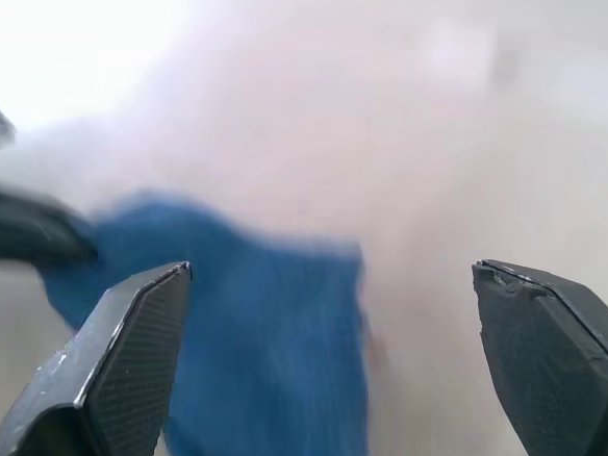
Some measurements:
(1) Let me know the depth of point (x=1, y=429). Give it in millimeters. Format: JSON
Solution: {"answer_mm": 53}
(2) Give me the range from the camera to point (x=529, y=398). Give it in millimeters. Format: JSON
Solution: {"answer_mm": 76}
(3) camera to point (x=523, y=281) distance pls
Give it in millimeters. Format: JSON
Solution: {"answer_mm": 81}
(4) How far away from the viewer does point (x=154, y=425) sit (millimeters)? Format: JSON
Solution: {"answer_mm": 76}
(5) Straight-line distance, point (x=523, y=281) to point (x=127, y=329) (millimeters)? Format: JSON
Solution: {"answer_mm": 73}
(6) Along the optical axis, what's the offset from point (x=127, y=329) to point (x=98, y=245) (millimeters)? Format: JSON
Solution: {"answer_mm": 124}
